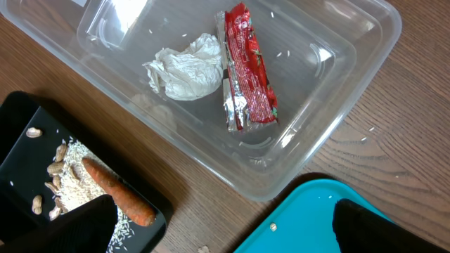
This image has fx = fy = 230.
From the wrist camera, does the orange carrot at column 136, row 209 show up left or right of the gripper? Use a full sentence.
To center on the orange carrot at column 136, row 209, the arm must translate left.
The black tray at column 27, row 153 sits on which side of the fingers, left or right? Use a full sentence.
For alignment with the black tray at column 27, row 153, the direction of travel is left.
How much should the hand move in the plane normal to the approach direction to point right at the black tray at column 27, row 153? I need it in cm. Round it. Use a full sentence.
The in-plane displacement from the gripper axis to the black tray at column 27, row 153 amounts to 29 centimeters to the left and 11 centimeters down.
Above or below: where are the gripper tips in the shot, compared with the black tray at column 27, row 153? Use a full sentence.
In the shot, the gripper tips are below the black tray at column 27, row 153.
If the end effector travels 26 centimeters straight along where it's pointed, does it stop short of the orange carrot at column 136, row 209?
no
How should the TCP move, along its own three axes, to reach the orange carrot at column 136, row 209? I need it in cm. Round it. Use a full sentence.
The TCP reaches the orange carrot at column 136, row 209 after a tool-frame translation of 11 centimeters to the left, 15 centimeters down and 14 centimeters forward.
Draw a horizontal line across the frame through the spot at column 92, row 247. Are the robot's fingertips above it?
Yes.
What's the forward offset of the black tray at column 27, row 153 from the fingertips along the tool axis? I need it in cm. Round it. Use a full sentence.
Along the gripper's pointing direction, the black tray at column 27, row 153 lies ahead of the fingertips by 21 centimeters.
